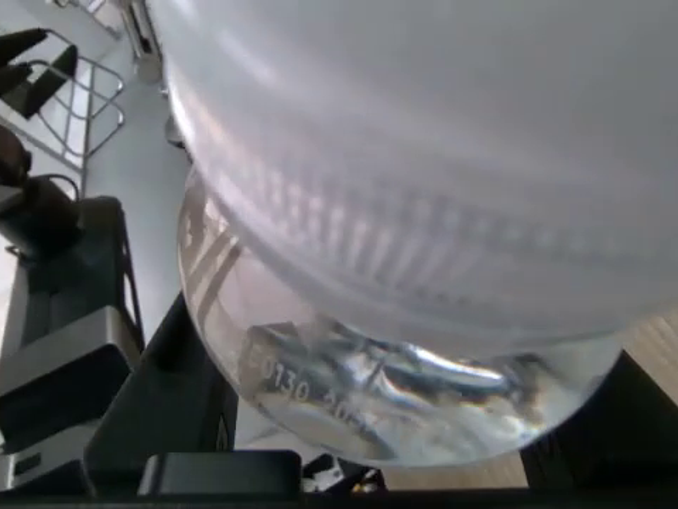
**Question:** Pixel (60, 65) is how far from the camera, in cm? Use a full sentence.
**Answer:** Pixel (60, 65) sits 252.7cm from the camera.

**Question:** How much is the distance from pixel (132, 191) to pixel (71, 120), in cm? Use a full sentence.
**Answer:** Taking depth into account, pixel (132, 191) and pixel (71, 120) are 109.4cm apart.

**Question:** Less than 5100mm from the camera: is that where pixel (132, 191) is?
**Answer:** yes

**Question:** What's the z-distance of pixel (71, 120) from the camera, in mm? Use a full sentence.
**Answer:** Pixel (71, 120) is at a depth of 2816mm.

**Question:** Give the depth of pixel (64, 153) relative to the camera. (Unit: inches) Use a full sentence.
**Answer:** In this image, the depth of pixel (64, 153) is roughly 103.7in.

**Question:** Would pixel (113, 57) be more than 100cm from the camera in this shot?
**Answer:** yes

